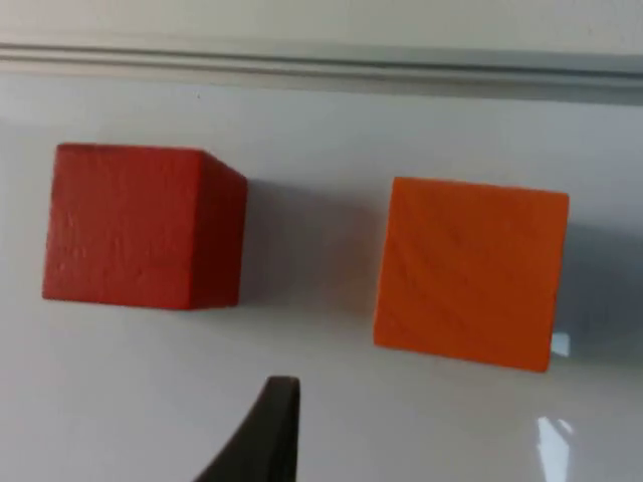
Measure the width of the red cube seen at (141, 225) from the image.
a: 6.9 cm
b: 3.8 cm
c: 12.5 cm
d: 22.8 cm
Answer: a
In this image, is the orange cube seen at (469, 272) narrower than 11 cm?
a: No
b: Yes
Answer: b
